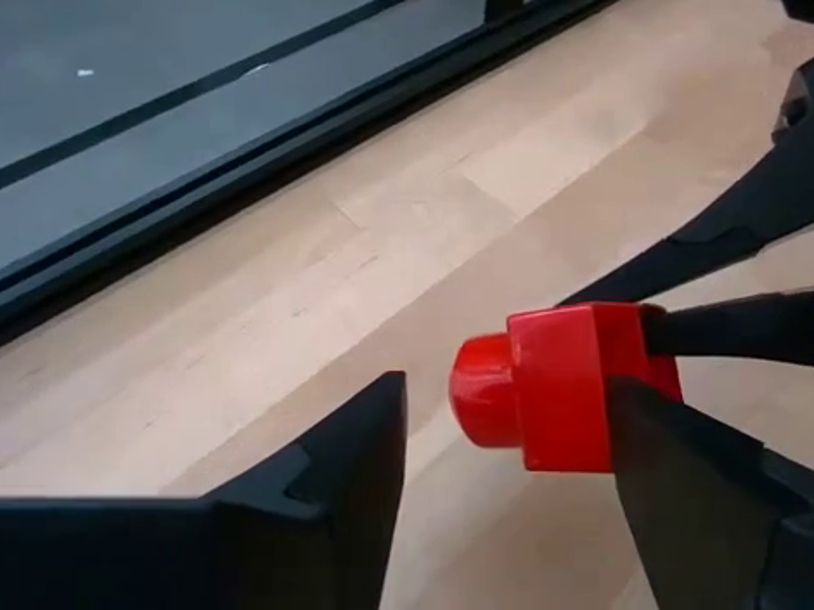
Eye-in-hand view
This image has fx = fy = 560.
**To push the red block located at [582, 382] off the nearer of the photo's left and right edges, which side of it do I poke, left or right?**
Left.

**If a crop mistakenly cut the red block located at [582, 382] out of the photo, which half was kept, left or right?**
Left.

